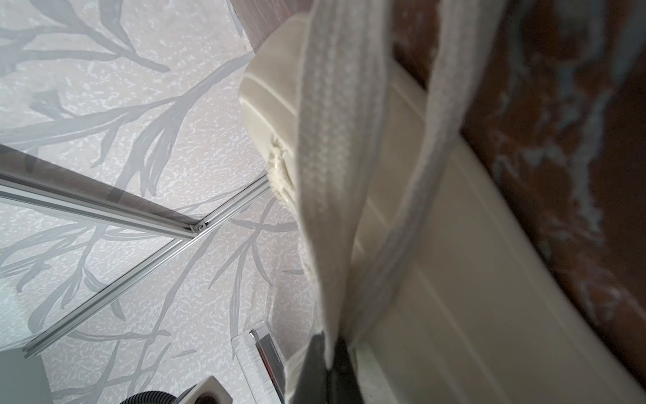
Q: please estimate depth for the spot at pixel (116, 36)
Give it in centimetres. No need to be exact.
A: 34 centimetres
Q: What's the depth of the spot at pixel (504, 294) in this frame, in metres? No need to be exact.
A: 0.07 metres
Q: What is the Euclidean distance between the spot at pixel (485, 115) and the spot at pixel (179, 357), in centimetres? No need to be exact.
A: 94 centimetres
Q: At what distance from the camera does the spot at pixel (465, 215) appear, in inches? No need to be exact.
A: 3 inches
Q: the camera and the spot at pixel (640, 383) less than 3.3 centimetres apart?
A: no
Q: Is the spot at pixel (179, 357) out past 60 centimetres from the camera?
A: yes
